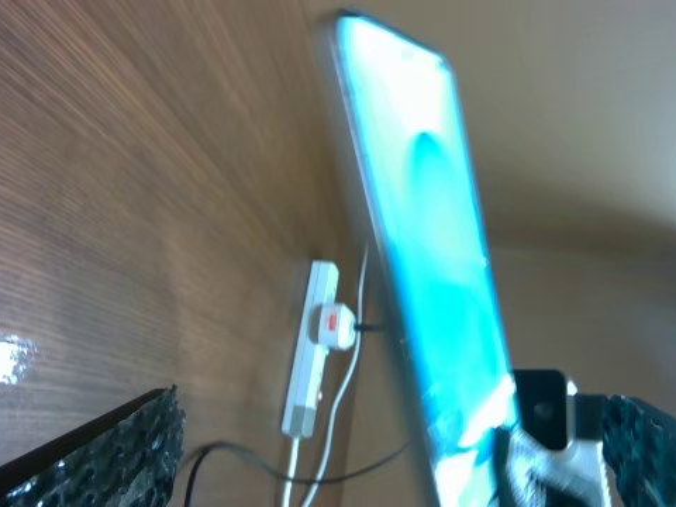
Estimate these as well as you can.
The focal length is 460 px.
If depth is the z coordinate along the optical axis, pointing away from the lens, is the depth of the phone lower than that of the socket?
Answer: yes
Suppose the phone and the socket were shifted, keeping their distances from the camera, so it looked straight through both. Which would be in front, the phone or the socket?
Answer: the phone
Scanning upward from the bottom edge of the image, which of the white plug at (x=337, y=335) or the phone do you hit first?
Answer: the white plug
